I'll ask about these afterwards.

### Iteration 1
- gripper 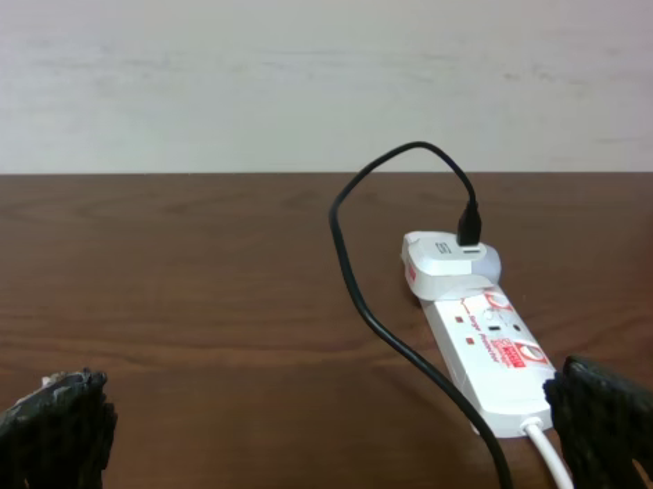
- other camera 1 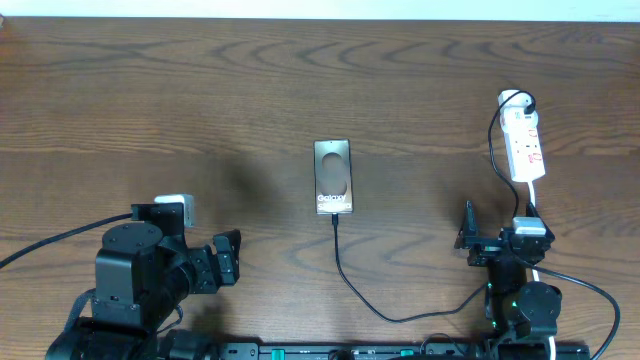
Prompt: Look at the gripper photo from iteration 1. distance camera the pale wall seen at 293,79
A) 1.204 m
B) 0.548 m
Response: B) 0.548 m

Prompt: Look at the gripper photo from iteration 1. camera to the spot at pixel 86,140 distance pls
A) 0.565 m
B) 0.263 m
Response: A) 0.565 m


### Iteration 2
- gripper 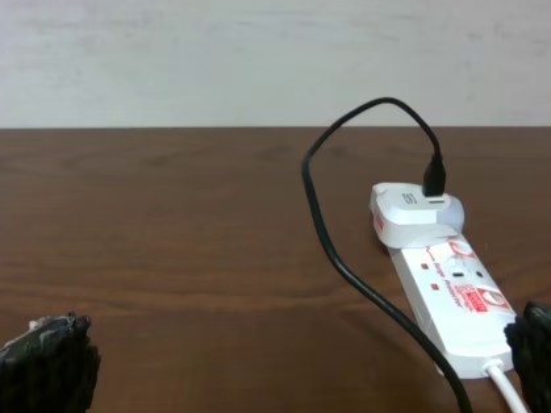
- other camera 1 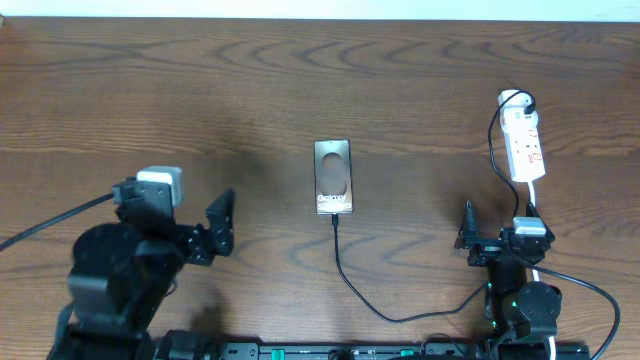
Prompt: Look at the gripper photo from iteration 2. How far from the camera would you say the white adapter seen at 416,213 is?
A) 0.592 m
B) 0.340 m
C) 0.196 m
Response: B) 0.340 m

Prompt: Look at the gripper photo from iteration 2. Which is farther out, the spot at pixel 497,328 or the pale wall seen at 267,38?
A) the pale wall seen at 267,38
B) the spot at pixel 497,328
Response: A) the pale wall seen at 267,38

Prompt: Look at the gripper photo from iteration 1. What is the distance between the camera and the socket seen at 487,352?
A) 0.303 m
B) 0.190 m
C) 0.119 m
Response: A) 0.303 m

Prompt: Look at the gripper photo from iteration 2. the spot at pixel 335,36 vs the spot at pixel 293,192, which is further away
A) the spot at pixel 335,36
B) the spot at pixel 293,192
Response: A) the spot at pixel 335,36

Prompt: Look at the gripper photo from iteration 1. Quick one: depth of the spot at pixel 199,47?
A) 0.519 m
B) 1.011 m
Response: A) 0.519 m

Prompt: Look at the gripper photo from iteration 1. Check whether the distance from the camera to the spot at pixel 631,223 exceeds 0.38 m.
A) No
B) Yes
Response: B) Yes

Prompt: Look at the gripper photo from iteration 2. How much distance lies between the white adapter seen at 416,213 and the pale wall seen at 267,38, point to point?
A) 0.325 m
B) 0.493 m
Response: A) 0.325 m

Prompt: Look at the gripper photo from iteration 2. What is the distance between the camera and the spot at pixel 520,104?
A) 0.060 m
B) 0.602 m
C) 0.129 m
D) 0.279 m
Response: B) 0.602 m

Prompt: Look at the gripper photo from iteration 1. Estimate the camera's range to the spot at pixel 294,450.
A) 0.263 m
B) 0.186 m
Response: A) 0.263 m

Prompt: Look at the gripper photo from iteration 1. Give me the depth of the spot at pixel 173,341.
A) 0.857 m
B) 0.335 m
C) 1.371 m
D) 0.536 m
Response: B) 0.335 m

